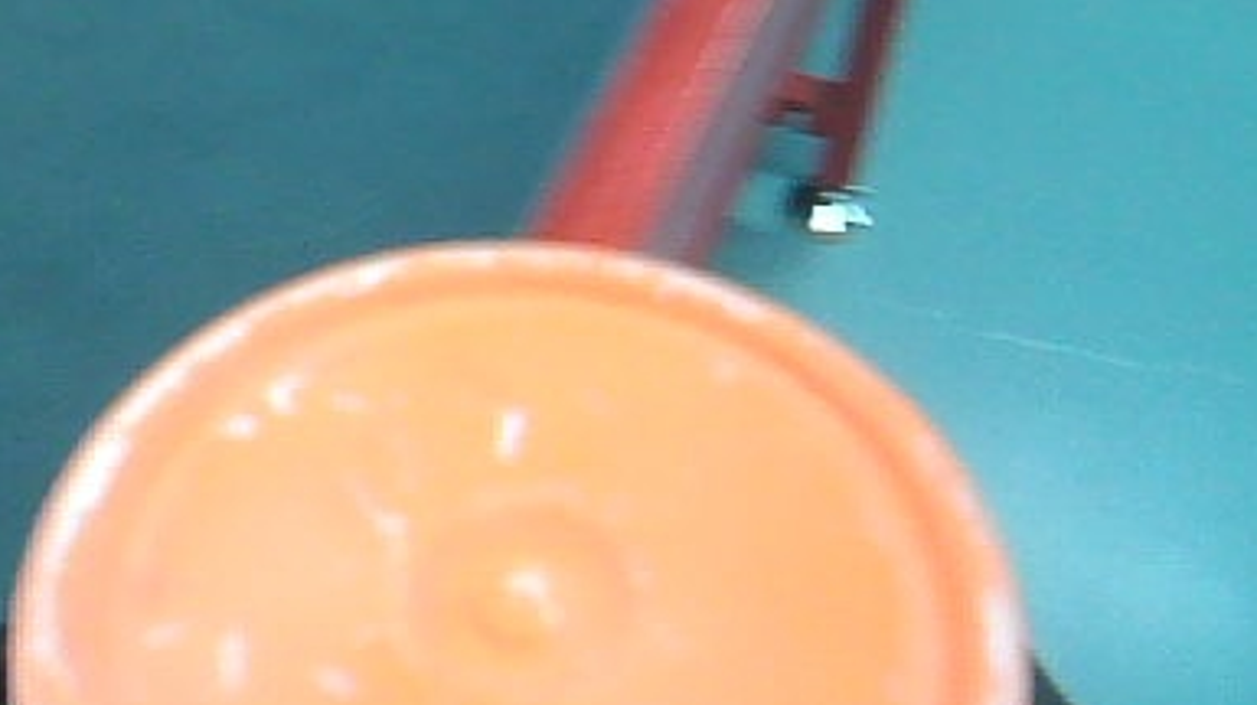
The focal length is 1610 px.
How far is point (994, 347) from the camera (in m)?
1.76
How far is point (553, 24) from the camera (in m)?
0.55
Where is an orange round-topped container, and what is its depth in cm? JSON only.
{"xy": [524, 654], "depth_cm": 8.3}
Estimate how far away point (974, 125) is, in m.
1.89
